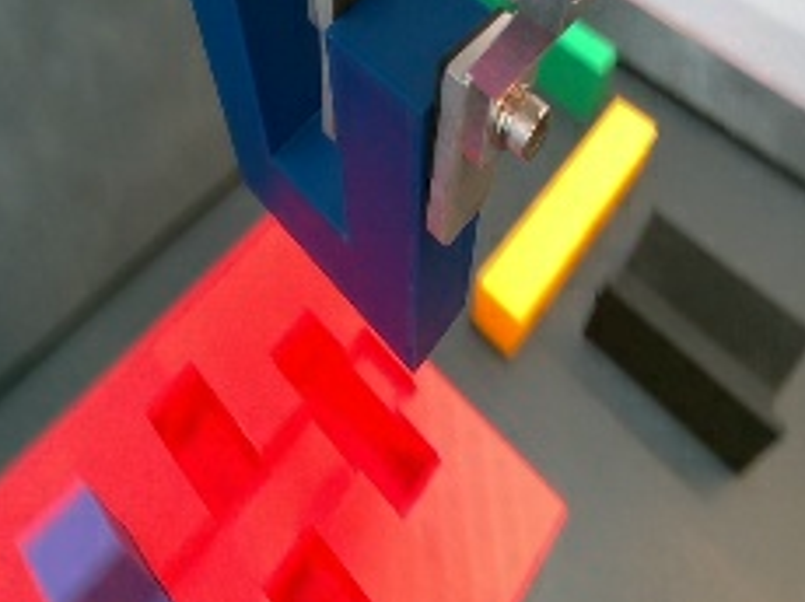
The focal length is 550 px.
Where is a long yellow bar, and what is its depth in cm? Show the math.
Position in the image: (533, 260)
Edge pixels: (484, 329), (640, 114)
Size in the image = sqrt((640 - 484)^2 + (329 - 114)^2) = 266 px
True size ≈ 20.3 cm
Depth = focal length * true size / size in the image = 550 * 20.3 / 266 = 42.0 cm
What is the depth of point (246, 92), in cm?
18.5
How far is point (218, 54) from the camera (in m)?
0.187
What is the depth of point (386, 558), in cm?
27.8
